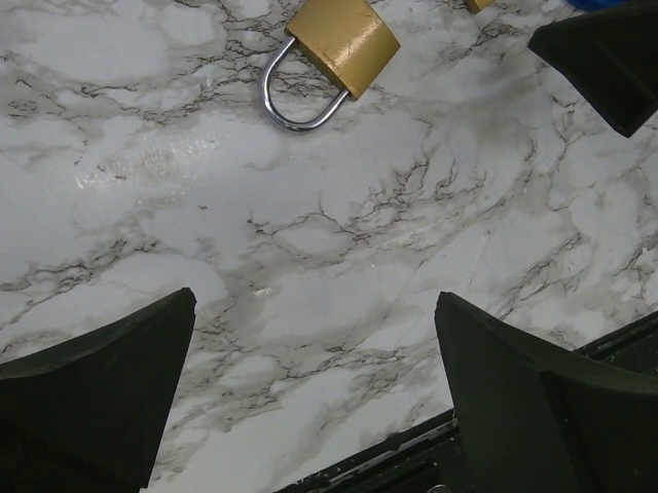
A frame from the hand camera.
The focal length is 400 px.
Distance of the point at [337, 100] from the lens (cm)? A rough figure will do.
Somewhere near 29cm.
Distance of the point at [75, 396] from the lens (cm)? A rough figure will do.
Somewhere near 8cm.
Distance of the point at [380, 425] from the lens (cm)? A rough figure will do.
Somewhere near 35cm.
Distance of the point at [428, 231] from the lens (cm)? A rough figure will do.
Somewhere near 33cm.
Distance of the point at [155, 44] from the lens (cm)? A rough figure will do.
Somewhere near 25cm.
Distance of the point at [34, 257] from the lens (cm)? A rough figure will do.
Somewhere near 25cm.
